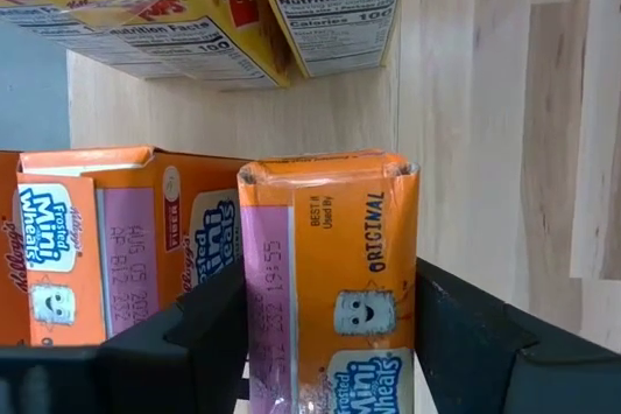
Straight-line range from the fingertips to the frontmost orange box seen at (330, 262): 1 in.
